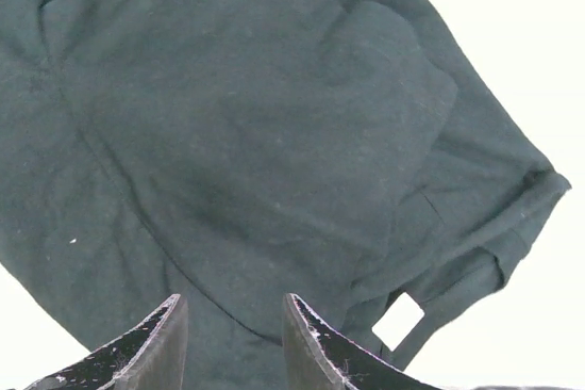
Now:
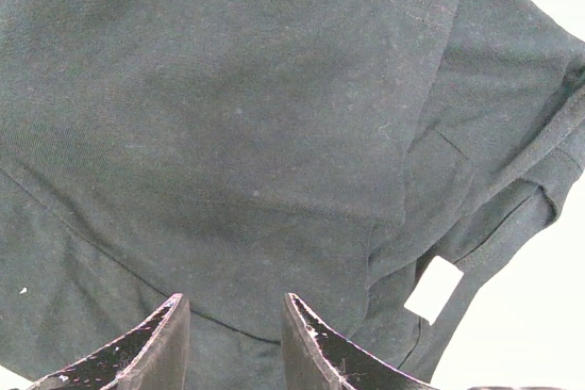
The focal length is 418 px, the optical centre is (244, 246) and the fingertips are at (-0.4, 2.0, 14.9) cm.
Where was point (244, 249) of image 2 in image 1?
[254, 251]
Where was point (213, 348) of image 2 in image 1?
[211, 328]
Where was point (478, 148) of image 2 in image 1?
[451, 214]
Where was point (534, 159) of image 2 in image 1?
[492, 233]
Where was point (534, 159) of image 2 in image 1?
[492, 233]
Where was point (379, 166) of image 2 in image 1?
[374, 209]
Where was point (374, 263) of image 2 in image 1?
[355, 288]
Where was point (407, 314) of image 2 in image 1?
[373, 339]
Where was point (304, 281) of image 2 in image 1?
[297, 289]
